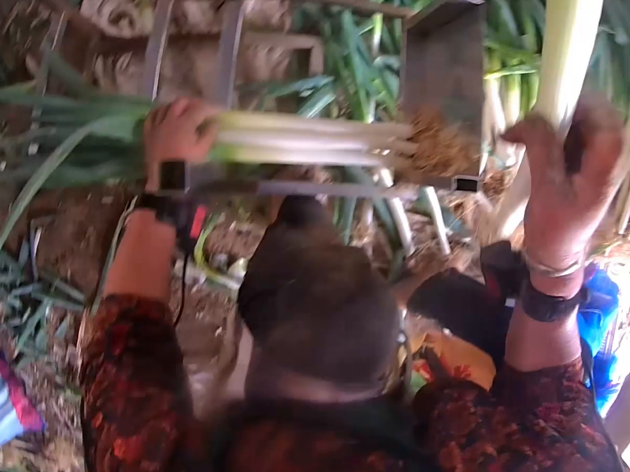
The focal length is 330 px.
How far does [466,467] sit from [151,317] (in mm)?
312

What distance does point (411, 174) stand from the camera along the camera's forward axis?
0.48m

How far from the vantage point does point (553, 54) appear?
4.54 inches

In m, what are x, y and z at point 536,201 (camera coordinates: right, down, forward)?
(0.144, -0.023, 0.176)

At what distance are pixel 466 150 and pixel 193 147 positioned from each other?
1.119ft

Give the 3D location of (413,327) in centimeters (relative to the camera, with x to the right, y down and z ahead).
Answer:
(24.6, 23.5, 77.5)

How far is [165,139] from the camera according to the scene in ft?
1.18

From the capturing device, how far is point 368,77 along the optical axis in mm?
608

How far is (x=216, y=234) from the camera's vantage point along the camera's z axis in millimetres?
661

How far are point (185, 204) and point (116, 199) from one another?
15.28 inches

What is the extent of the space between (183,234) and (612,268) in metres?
1.41

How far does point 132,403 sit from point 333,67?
646mm

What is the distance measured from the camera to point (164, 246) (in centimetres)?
33.6

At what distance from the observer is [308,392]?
206mm

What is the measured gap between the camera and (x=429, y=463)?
0.576 ft

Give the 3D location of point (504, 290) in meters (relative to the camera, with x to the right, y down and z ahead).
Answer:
(0.168, 0.050, 0.251)

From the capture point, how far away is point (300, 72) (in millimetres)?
617
